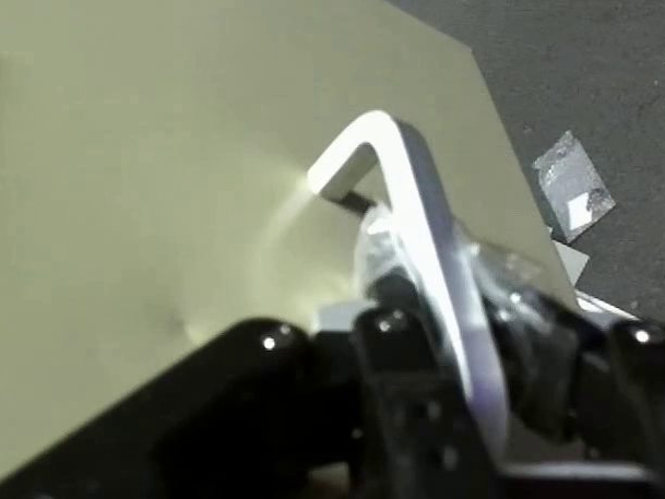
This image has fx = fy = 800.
Which of the surface at (479,140) and the surface at (319,271) is at the front, depth-wise? surface at (319,271)
The surface at (557,162) and the surface at (224,40): which one is nearer to the camera? surface at (224,40)
For this image, is the surface at (399,259) less than 7.4 cm away from the camera? no
Report the point-to-point distance between the surface at (557,162) and the surface at (618,40). I need it in cm. Digits only. 27.7
